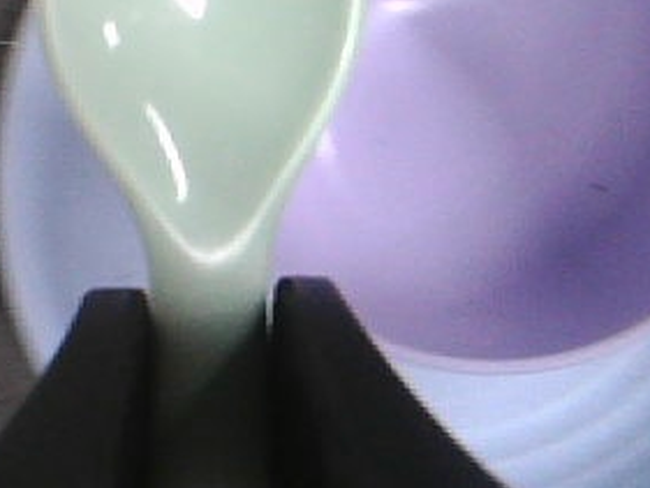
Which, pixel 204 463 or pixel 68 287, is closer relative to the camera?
pixel 204 463

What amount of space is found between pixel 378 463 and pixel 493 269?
8.44 inches

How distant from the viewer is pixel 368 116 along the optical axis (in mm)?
307

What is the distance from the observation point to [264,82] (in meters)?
0.120

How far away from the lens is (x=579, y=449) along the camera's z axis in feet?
0.979

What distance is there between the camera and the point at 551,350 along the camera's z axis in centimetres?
25.6

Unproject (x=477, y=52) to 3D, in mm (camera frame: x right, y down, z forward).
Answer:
(41, -51, 310)

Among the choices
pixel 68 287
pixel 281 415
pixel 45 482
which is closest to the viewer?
pixel 45 482

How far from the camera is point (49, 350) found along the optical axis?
0.946 ft

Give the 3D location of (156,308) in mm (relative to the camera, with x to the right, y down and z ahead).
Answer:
(-17, 7, 117)

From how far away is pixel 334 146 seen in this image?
0.304 m

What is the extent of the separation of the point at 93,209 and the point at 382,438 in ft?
0.734

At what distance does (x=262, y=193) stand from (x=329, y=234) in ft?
0.572

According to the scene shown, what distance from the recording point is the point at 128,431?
0.093 m

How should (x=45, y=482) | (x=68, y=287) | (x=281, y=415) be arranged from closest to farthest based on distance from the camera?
1. (x=45, y=482)
2. (x=281, y=415)
3. (x=68, y=287)

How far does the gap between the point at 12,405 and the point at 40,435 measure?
23.8 cm

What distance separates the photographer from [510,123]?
310 mm

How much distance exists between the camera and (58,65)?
0.118 meters

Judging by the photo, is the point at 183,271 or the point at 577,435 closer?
the point at 183,271

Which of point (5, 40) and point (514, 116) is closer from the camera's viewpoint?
point (514, 116)

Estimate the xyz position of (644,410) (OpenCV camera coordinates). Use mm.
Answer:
(76, 39, 299)

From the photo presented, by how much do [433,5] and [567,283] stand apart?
82 mm

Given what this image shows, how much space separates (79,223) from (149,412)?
0.200m
